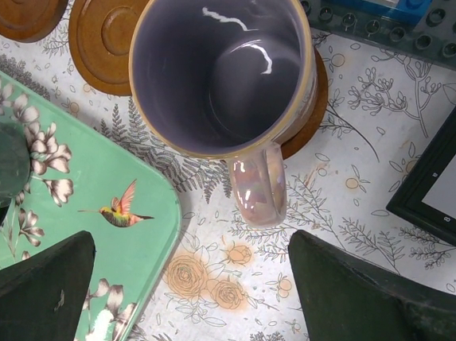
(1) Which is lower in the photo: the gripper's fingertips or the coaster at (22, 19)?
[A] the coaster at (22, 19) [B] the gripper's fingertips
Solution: B
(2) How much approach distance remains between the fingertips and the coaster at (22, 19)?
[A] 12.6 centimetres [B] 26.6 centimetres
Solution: B
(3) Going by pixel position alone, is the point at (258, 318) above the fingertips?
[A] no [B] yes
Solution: A
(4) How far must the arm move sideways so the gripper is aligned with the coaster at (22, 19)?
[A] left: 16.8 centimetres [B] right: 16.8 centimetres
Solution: A
